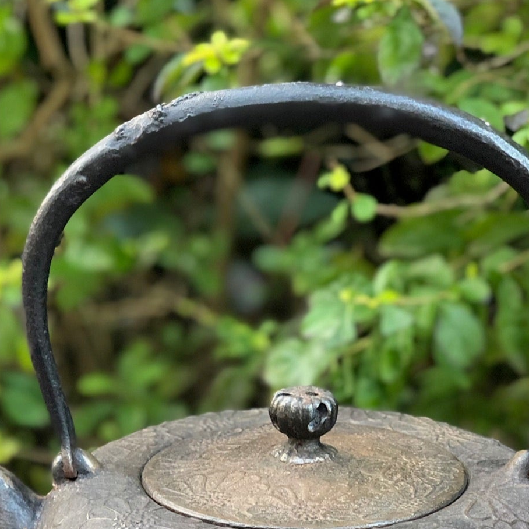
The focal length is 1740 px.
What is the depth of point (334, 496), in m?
0.525
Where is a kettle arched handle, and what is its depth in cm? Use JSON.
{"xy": [298, 115], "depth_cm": 51.7}
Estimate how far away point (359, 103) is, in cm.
51.1
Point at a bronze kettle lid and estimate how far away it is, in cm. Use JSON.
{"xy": [303, 472], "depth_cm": 53.5}
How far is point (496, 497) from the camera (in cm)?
53.2
